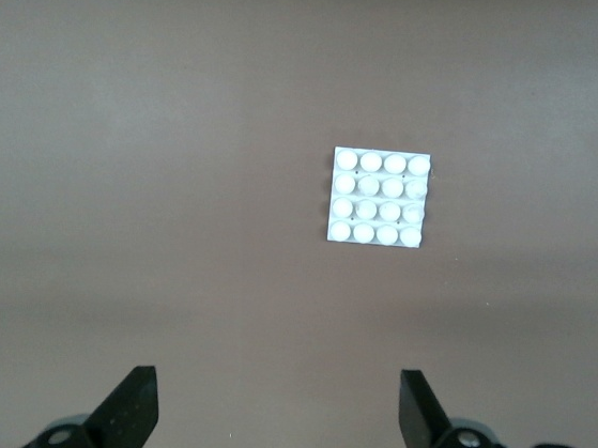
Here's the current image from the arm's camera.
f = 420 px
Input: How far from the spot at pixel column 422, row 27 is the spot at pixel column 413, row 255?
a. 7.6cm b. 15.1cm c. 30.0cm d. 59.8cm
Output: c. 30.0cm
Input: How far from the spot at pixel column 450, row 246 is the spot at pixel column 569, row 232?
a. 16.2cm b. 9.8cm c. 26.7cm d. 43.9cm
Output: a. 16.2cm
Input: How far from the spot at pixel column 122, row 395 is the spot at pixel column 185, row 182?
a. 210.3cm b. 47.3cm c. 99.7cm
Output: b. 47.3cm
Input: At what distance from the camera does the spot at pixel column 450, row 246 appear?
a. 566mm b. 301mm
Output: a. 566mm
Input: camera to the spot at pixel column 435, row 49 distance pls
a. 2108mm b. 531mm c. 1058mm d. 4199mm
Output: b. 531mm
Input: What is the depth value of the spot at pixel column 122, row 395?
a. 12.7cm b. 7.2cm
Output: a. 12.7cm
